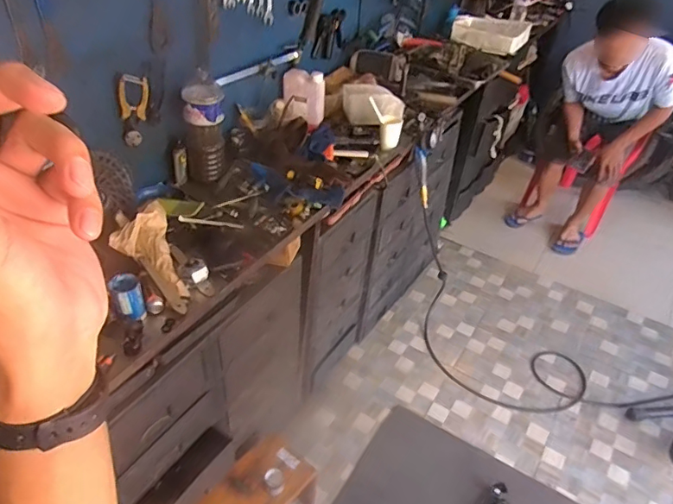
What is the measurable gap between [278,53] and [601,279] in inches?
80.12

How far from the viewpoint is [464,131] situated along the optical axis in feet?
7.92

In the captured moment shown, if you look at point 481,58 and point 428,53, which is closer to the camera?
point 481,58

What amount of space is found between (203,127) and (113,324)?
0.58 m

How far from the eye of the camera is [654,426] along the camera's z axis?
1938 mm

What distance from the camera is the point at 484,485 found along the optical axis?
1665 millimetres

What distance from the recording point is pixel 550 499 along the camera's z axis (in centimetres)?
169.9

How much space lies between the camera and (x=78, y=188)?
0.740ft

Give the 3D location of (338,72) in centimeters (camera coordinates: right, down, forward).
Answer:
(0.1, -69.0, 194.8)

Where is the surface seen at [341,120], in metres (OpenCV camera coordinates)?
(0.014, -0.463, 1.785)

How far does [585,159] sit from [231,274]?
7.021 feet

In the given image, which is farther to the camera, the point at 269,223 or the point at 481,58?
the point at 481,58

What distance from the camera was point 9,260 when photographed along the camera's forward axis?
196 millimetres

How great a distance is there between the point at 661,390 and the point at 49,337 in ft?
8.03

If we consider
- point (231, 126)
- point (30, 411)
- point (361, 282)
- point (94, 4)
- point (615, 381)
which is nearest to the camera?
point (30, 411)

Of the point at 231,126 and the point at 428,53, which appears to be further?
the point at 428,53

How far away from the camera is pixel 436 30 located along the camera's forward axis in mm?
2702

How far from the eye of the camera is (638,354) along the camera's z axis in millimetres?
2235

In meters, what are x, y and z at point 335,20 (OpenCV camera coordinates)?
(-0.008, -0.809, 1.779)

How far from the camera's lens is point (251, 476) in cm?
144.5

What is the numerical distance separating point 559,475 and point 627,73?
65.52 inches

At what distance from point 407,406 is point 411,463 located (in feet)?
0.70

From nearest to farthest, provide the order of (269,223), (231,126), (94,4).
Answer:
1. (94,4)
2. (269,223)
3. (231,126)
